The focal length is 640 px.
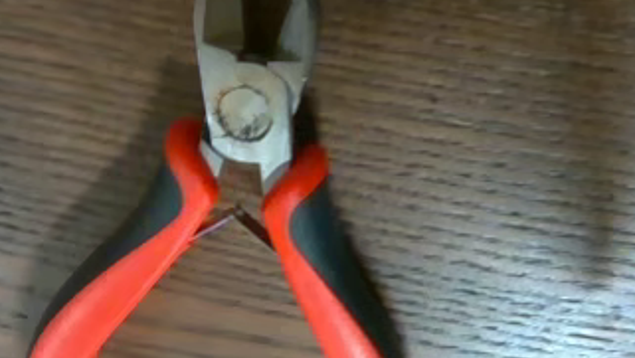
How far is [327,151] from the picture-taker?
10.5cm

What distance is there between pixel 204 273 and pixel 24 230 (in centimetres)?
3.3

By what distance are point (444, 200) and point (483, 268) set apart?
0.049 ft

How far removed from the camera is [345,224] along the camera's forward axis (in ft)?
0.360

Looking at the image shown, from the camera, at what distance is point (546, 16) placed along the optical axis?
3.63 inches

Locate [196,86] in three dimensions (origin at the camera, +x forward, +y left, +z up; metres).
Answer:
(0.103, 0.019, 0.014)

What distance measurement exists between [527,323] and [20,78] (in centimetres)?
9.6

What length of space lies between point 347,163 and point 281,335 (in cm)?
3.8

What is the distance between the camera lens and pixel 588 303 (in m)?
0.111

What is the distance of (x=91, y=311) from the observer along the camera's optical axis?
11.0 cm

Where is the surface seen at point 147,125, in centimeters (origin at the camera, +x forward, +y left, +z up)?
(10.7, 2.7, 0.9)

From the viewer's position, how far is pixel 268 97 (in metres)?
0.092

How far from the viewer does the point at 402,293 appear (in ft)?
0.375

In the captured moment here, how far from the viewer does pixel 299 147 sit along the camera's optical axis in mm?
101

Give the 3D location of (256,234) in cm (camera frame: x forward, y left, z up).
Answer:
(11.2, 1.0, -1.0)

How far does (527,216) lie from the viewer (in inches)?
4.14

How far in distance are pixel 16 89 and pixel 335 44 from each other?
0.052 m
